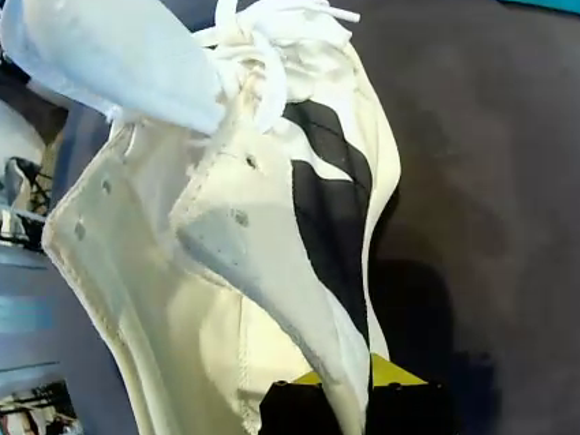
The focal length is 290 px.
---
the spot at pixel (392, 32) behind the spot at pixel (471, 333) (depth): 0.064 m
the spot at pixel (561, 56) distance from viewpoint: 0.148 m
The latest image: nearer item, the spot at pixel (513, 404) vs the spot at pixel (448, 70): the spot at pixel (513, 404)
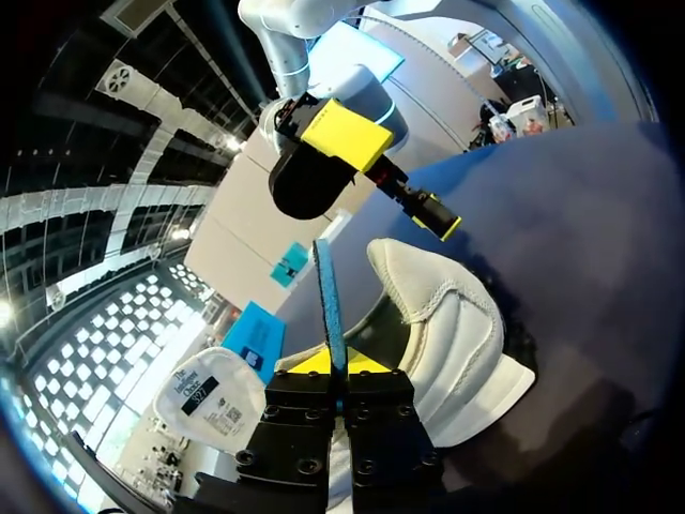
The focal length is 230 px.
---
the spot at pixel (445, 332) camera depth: 0.084 m
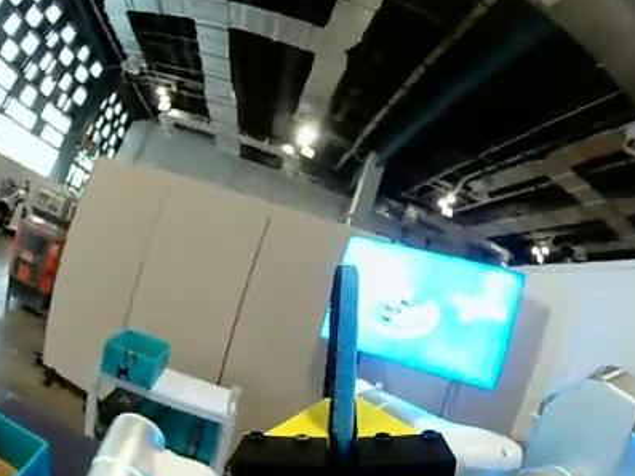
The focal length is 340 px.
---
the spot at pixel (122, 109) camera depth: 7.855 m
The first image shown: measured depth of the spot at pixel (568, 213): 0.129 m
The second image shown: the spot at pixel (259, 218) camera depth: 2.151 m
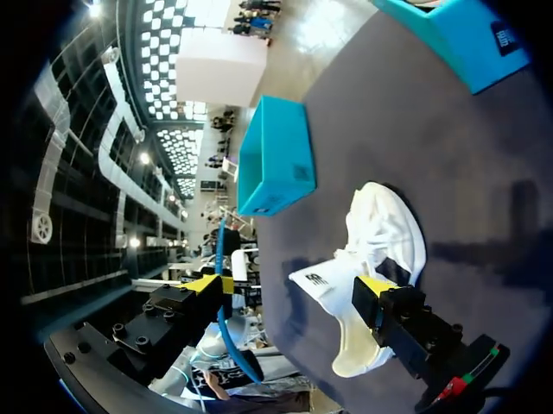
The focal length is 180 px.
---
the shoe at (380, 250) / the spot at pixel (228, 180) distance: 6.678 m
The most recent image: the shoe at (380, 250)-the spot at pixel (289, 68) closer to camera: the shoe at (380, 250)
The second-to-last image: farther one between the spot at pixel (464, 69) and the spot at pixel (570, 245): the spot at pixel (570, 245)
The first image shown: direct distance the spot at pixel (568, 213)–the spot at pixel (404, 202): 0.124 m
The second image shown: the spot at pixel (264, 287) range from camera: 2.461 m
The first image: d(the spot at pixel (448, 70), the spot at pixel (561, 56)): 0.136 m
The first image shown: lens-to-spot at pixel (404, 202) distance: 0.172 m
